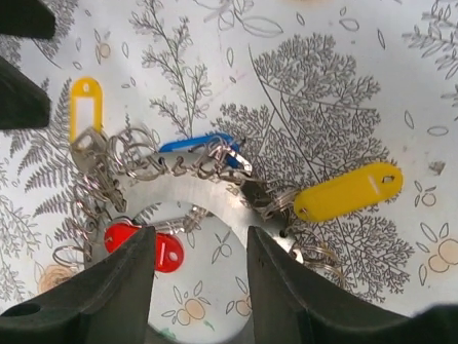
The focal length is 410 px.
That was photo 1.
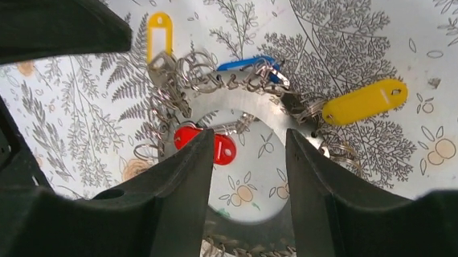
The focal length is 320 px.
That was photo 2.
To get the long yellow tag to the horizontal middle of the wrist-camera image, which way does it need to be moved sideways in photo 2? right
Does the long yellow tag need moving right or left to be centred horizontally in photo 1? right
